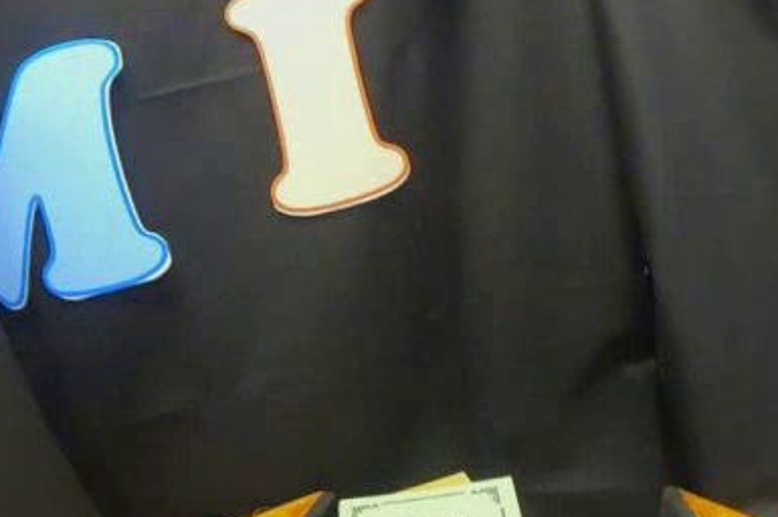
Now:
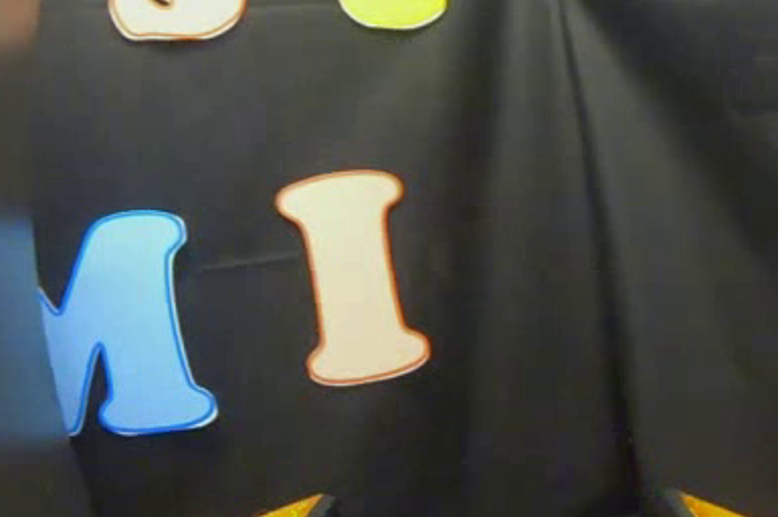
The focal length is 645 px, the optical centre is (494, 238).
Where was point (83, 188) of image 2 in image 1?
[10, 27]
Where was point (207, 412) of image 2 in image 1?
[160, 261]
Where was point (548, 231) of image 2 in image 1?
[538, 36]
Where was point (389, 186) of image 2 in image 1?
out of view
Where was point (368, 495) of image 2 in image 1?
[351, 344]
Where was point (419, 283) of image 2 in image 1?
[393, 90]
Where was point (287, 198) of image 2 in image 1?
[238, 9]
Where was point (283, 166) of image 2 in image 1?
out of view
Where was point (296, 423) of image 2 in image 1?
[263, 264]
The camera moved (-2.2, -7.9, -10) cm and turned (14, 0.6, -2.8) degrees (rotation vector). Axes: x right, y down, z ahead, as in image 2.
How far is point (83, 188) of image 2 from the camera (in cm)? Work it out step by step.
In image 1: (10, 27)
Lens distortion: too large to triangulate
Depth by eye: about 65.9 cm
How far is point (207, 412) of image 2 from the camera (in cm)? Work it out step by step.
In image 1: (160, 261)
Lens distortion: too large to triangulate
Depth by eye: about 71.2 cm
